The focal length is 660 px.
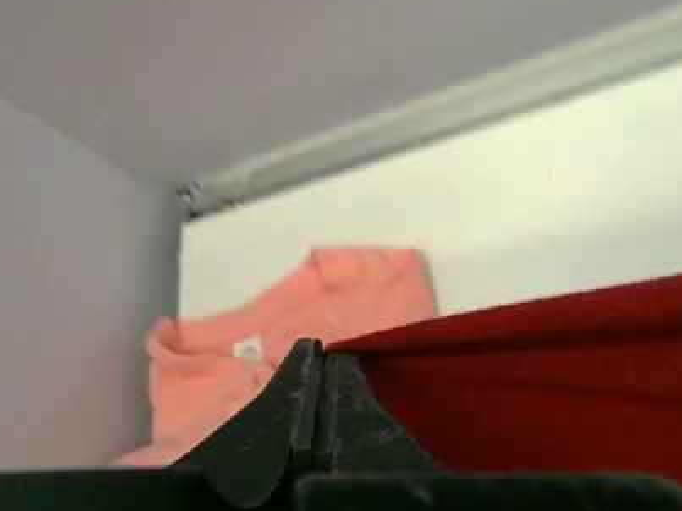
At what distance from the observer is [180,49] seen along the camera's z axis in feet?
1.384

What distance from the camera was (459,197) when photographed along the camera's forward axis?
16.89 inches

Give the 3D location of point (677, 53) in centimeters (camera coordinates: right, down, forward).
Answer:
(20.0, -12.0, 39.0)

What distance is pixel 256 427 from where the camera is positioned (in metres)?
0.095

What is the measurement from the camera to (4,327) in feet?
1.365

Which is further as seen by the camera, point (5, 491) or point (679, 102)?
point (679, 102)

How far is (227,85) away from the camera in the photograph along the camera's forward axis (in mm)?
457

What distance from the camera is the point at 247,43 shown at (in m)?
0.419

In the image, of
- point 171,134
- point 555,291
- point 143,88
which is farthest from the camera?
point 171,134

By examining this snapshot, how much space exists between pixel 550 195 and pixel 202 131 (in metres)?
0.261

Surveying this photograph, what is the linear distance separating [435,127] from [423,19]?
81 mm

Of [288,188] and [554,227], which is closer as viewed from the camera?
[554,227]

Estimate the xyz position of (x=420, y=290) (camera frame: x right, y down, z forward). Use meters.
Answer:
(0.049, 0.022, 0.406)

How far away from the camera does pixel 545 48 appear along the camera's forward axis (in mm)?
429

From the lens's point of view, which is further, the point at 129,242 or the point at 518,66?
the point at 129,242

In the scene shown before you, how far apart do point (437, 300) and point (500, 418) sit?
0.848 feet

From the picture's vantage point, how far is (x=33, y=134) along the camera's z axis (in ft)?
1.546

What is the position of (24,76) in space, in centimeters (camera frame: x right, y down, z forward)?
(-20.6, -11.6, 44.0)

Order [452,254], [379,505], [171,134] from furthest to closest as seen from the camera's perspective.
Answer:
[171,134]
[452,254]
[379,505]

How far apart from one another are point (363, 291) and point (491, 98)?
15.7 cm

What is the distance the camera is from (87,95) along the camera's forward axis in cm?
46.1

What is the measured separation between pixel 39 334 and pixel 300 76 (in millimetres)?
243

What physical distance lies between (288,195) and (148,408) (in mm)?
194
